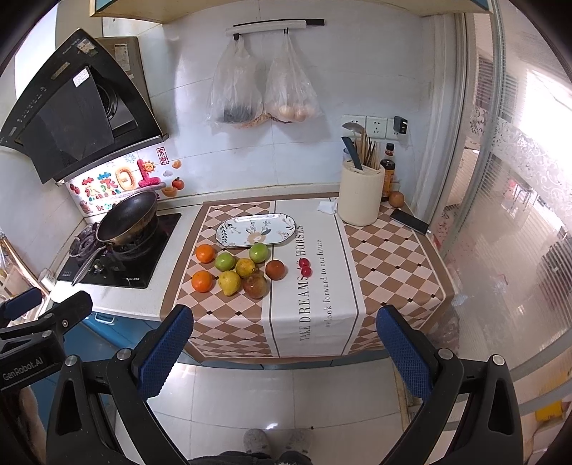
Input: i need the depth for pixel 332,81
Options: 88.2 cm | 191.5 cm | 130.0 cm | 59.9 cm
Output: 59.9 cm
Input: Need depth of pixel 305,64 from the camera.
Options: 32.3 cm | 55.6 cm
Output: 55.6 cm
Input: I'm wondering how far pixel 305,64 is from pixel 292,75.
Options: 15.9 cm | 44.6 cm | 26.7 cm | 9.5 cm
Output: 9.5 cm
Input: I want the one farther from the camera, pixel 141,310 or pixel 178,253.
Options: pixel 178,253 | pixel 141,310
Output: pixel 178,253
